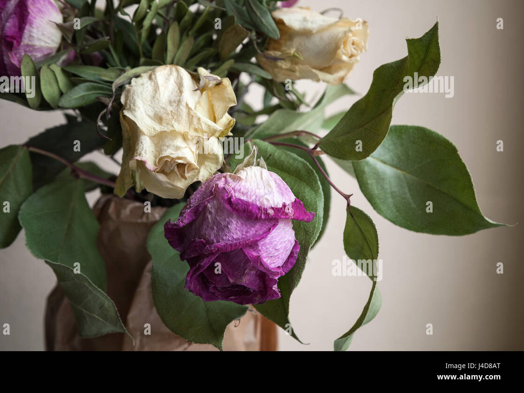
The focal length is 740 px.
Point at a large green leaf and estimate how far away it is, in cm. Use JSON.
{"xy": [301, 230], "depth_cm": 30.2}
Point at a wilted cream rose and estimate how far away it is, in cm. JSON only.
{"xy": [173, 130], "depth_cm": 29.3}
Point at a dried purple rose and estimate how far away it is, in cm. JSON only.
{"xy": [238, 236], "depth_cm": 27.4}
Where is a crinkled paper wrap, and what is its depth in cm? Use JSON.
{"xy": [138, 292], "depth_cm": 37.6}
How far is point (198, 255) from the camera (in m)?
0.279
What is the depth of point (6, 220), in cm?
36.2
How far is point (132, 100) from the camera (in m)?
0.299
